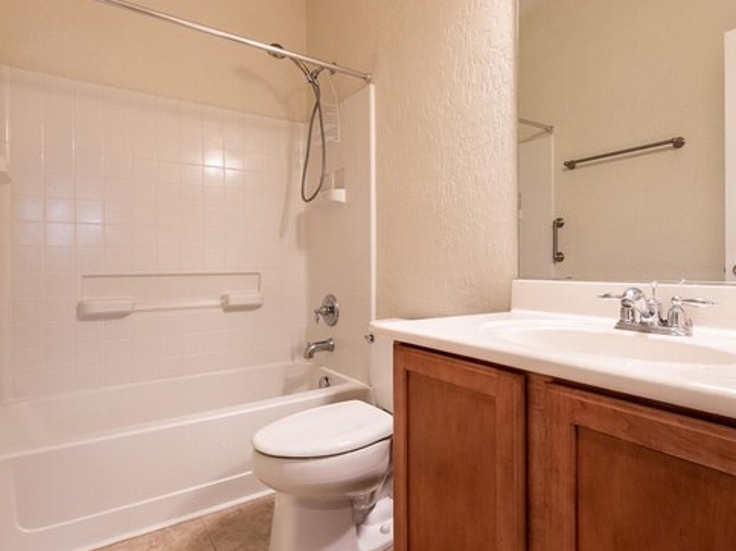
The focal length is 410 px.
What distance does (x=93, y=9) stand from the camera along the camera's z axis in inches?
73.9

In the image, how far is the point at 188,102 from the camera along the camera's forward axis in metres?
2.08

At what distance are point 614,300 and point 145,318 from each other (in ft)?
6.43

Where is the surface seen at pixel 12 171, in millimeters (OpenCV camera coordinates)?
(-1468, -434, 1724)

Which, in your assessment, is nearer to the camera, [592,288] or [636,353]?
[636,353]

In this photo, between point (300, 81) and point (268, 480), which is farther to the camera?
point (300, 81)

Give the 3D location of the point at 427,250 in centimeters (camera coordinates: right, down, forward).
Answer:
(23, -10, 157)

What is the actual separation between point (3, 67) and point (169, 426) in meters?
1.62

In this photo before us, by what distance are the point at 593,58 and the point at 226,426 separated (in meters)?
1.71

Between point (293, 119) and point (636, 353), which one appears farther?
point (293, 119)

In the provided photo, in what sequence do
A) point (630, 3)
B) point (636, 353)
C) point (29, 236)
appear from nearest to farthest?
1. point (636, 353)
2. point (630, 3)
3. point (29, 236)

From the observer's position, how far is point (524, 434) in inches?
26.5

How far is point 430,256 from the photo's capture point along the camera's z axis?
1.55 meters

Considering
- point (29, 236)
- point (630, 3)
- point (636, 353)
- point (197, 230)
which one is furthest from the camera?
point (197, 230)

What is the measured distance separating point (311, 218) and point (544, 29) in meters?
1.50

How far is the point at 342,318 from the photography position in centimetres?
207

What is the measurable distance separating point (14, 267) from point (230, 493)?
1.29 m

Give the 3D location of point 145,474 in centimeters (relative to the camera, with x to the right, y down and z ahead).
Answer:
(-77, 69, 147)

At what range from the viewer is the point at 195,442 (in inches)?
60.8

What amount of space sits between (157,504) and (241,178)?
5.02 ft

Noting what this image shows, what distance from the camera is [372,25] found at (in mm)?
1829

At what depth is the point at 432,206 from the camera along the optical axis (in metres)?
1.53

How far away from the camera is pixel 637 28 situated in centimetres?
100
